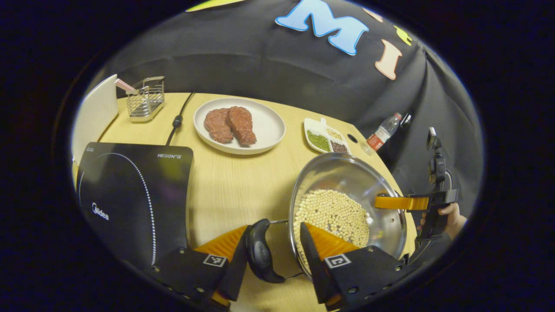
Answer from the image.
Identify the one closer to the camera: point 363,201 or point 197,79. Answer: point 363,201
Quick one: point 326,238 or point 236,111, which is farther out from the camera? Answer: point 236,111
In this image, which is closer: point 256,177 or point 321,99? Answer: point 256,177
Distance of point 238,255 from the lens? Answer: 7.7 centimeters
Point 236,111 is how far from point 363,201? Answer: 37.7 centimeters
